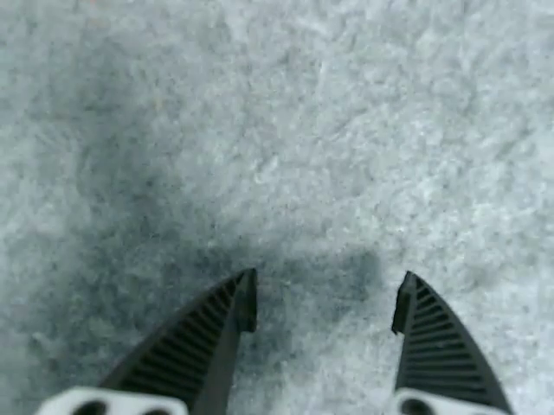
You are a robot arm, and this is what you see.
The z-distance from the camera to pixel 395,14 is 14.8 cm.
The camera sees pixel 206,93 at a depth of 14.9 cm.
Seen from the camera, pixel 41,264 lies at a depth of 14.4 cm.
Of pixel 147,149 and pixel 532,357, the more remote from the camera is pixel 147,149.
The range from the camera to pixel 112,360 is 13.6 cm.
